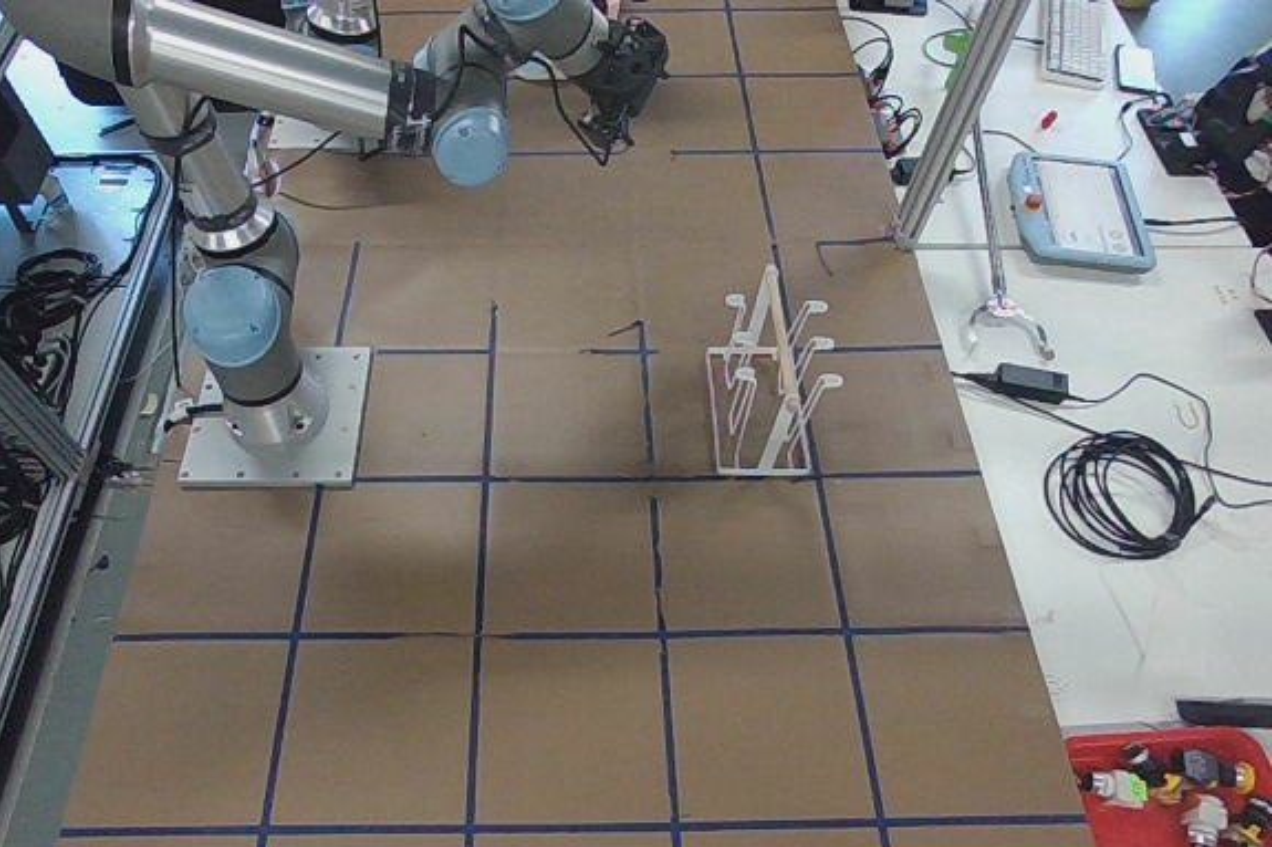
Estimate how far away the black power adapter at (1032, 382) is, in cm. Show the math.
Edges: (996, 374), (1069, 389)
Physical span ≈ 11.7 cm
Span in pixels = √((1069 − 996)² + (389 − 374)²) = 75 px
Focal length ≈ 820 px
Depth = focal length × physical span / span in pixels = 820 × 11.7 / 75 = 127.9 cm
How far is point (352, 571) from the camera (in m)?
1.110
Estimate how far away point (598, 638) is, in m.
1.058
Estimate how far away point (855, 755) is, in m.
0.980
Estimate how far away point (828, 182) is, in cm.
149.0
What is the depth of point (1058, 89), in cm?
175.2
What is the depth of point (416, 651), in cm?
105.4
